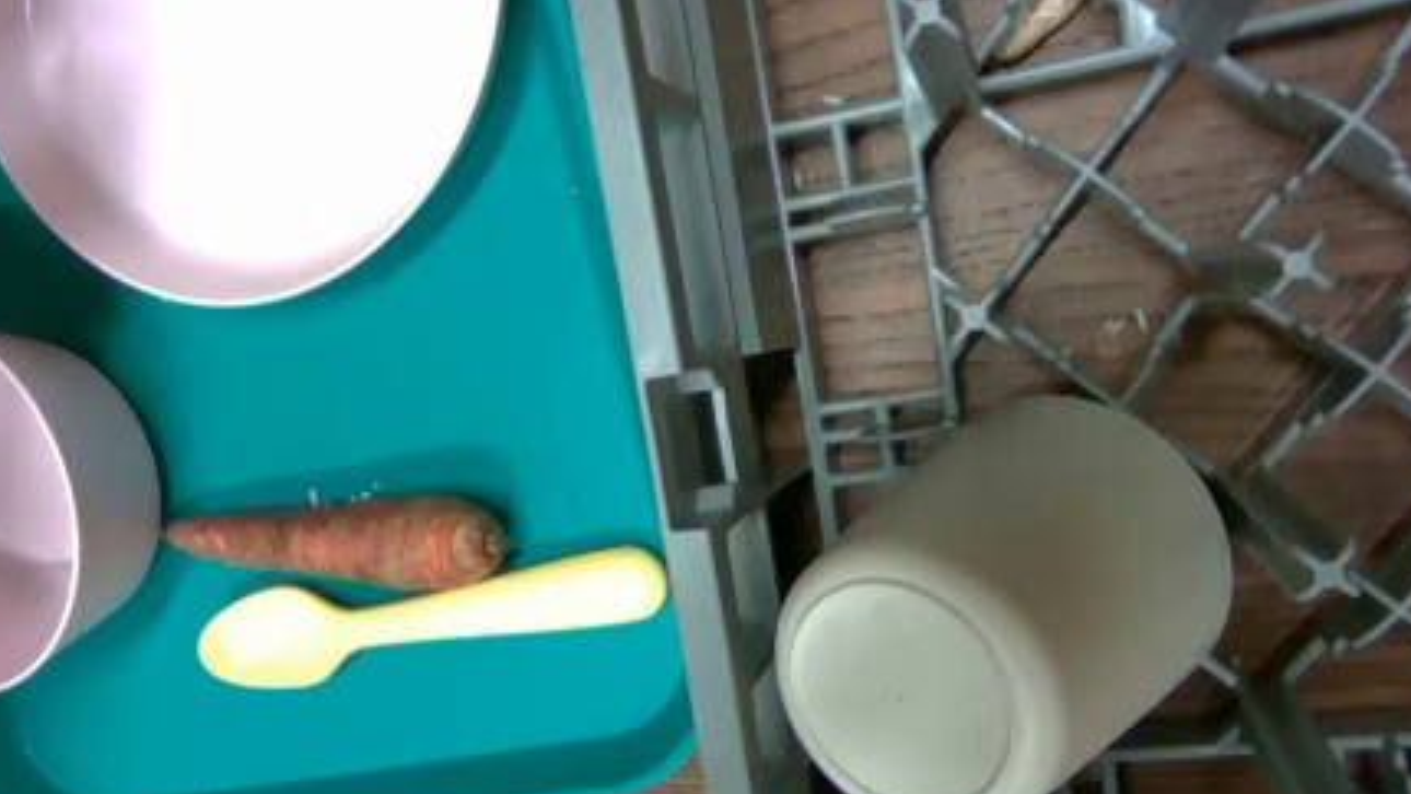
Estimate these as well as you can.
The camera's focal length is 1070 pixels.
The span of the white cup near (999, 621) from edge to edge is 58 mm.
Seen from the camera, the orange-brown stick near (424, 543) lies at a depth of 304 mm.
